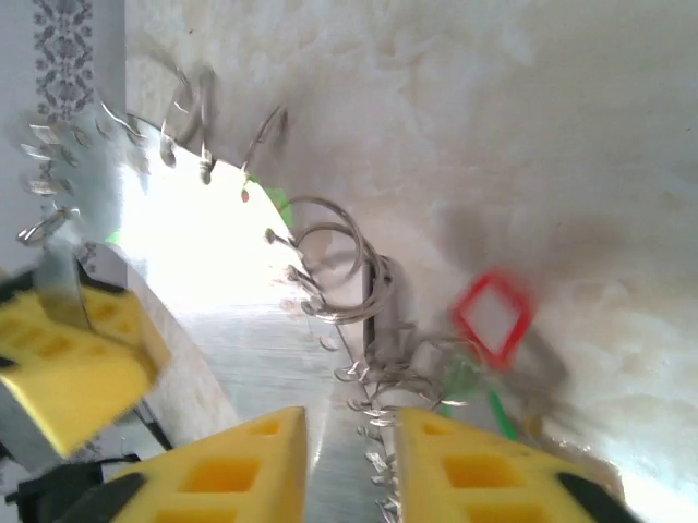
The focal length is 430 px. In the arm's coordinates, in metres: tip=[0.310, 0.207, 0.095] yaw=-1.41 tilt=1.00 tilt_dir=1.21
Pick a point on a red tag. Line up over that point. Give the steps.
Red tag: pixel (493, 315)
Spot straight below the gripper: (548, 367)
Gap right in the image ≈ -0.021 m
Gap up in the image ≈ 0.016 m
Image right, in the arm's axes = (cos(yaw), sin(yaw)) = (cos(-1.41), sin(-1.41)) = (0.160, -0.987)
Image up, in the arm's axes = (-sin(yaw), cos(yaw)) = (0.987, 0.160)
Move = gap right · image right + gap up · image up = -0.021 · (0.160, -0.987) + 0.016 · (0.987, 0.160) = (0.012, 0.023) m
New position = tip + move = (0.310, 0.207) + (0.012, 0.023) = (0.322, 0.230) m
Length of the move = √(0.012² + 0.023²) = 0.026 m
Lined up to begin with (within 0.02 m)? 0.026 ≥ 0.02, so no
